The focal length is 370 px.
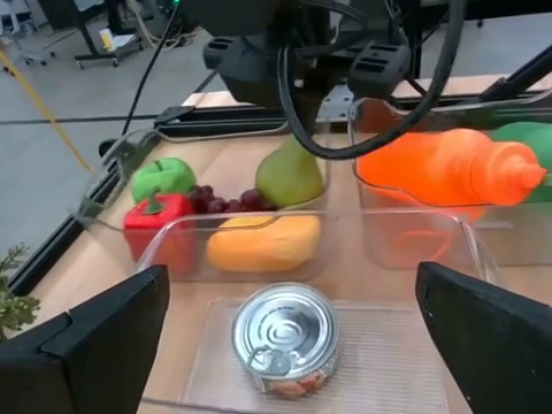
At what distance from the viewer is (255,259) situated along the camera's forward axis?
0.362m

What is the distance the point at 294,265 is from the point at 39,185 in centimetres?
253.3

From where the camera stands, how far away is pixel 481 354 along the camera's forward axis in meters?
0.081

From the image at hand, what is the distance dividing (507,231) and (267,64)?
246 millimetres

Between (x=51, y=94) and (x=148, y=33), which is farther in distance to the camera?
(x=148, y=33)

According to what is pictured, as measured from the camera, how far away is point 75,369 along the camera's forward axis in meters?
0.060

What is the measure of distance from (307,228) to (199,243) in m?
0.108

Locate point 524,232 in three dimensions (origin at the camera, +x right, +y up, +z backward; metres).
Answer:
(0.212, -0.022, -0.325)

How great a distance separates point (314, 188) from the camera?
42.0 centimetres

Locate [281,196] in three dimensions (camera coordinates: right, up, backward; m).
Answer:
(0.005, 0.012, -0.409)

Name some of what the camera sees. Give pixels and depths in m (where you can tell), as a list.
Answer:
- clear fruit bin [106,189]
- green apple [163,178]: 0.414 m
- red pepper [151,219]: 0.365 m
- yellow fruit [261,240]: 0.355 m

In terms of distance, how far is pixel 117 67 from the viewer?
13.090 feet

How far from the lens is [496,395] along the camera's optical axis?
7.8cm

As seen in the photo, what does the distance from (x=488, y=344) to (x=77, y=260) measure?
0.481m

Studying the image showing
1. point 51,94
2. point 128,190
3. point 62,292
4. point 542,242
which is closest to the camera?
point 542,242

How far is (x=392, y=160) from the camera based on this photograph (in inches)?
14.04

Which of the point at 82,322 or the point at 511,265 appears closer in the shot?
the point at 82,322

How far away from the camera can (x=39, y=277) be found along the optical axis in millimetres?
433
